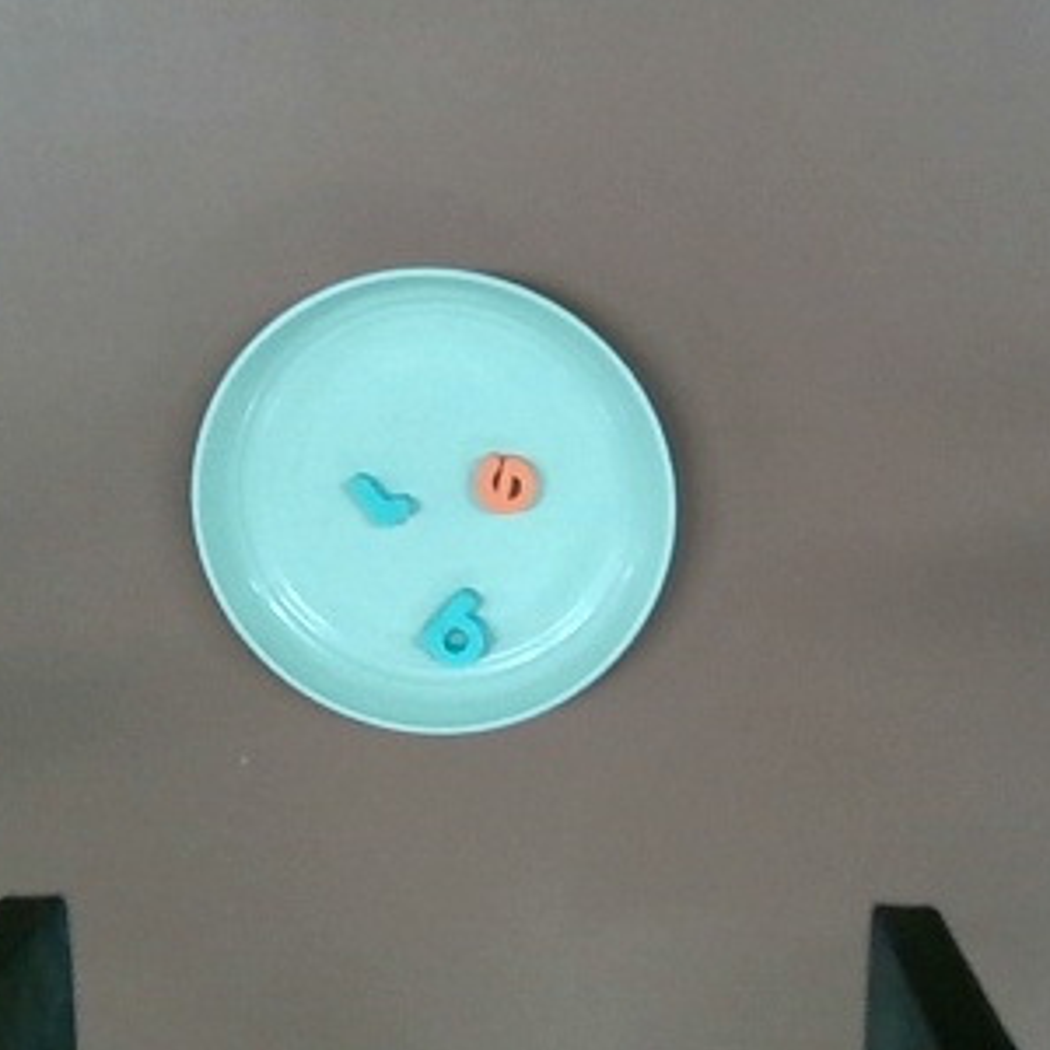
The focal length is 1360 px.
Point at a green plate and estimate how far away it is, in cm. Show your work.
Location: (285, 544)
Edges: (190, 502), (677, 502)
Size in pixels = 677 - 190 = 487 px
Real size ~ 20.0 cm
Depth = focal length * real size / size in pixels = 1360 * 20.0 / 487 = 55.9 cm
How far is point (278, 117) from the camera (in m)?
0.55
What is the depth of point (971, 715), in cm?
59.4
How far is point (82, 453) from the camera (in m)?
0.58
